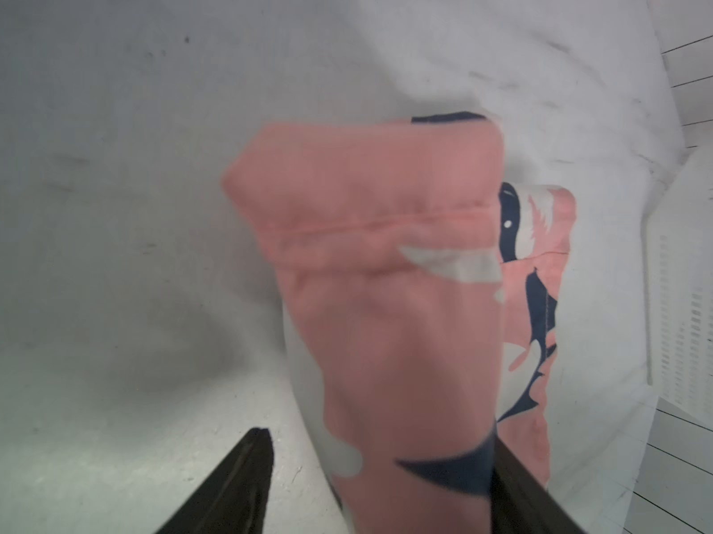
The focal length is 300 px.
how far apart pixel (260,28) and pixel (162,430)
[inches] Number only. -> 5.3
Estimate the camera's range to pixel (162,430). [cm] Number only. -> 10.2
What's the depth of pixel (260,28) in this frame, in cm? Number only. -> 10.2
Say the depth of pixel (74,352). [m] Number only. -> 0.087
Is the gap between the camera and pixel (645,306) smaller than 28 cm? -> Nope
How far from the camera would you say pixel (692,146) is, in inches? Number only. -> 15.4
